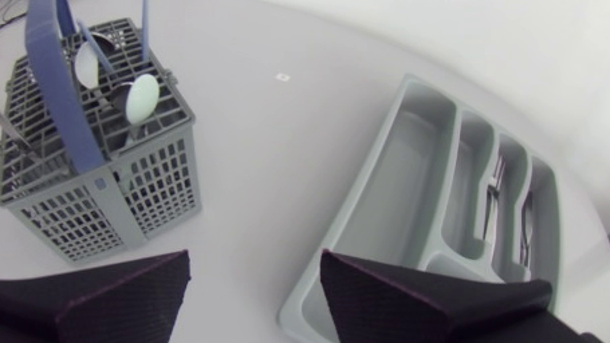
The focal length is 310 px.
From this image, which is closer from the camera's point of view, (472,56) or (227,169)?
(227,169)

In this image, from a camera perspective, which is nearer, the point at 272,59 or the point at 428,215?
the point at 428,215

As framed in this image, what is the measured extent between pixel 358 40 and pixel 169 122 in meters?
0.48

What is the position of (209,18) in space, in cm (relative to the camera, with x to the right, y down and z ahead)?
(-18.1, -31.2, 53.7)

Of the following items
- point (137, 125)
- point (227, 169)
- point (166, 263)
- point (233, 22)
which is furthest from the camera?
point (233, 22)

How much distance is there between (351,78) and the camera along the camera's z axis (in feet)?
1.53

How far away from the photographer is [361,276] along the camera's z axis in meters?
0.08

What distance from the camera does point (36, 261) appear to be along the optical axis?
201 mm

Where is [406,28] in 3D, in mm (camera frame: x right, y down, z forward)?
(221, -294, 563)

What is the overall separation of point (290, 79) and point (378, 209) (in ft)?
0.76

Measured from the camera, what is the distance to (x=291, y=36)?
0.52 m

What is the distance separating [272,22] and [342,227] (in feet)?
1.55

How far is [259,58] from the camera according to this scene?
0.46 metres

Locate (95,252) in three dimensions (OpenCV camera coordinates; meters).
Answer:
(-0.181, 0.072, 0.215)

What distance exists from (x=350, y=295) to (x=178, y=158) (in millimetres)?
167

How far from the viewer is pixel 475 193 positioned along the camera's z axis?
336 millimetres

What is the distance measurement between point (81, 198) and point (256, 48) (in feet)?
1.28

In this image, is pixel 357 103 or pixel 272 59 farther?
pixel 272 59

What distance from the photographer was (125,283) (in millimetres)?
58

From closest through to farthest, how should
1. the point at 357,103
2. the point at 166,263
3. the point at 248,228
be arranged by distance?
1. the point at 166,263
2. the point at 248,228
3. the point at 357,103

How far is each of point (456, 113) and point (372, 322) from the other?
14.12 inches

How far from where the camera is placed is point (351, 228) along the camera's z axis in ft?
0.97

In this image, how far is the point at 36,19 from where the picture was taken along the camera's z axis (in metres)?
0.09
